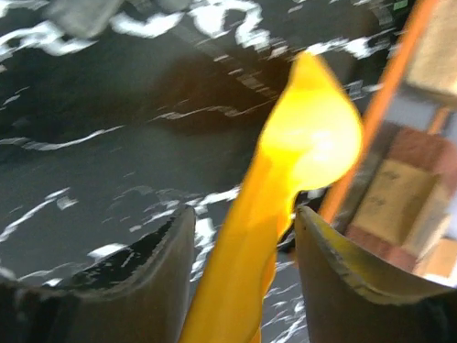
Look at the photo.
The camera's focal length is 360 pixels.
How wide is the box located at column 405, row 203, so I know how far to open the claw, in mm?
75
